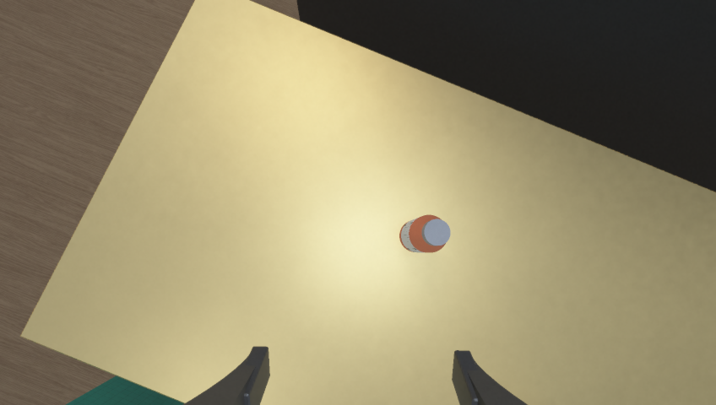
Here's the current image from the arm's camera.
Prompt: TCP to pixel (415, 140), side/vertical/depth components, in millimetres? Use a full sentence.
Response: Relative to the jaws and in their own frame, pixel (415, 140) is 78mm to the right, 55mm up and 426mm forward.

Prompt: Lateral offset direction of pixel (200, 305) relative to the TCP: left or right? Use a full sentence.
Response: Measured against the claw, pixel (200, 305) lies left.

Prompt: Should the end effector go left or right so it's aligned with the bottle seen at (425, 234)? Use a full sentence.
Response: Relative to the gripper, the bottle seen at (425, 234) is on the right.

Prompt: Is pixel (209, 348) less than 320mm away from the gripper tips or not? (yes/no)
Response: No

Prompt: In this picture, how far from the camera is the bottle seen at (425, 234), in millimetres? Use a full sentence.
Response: Looking through the camera, the bottle seen at (425, 234) is about 415mm away.

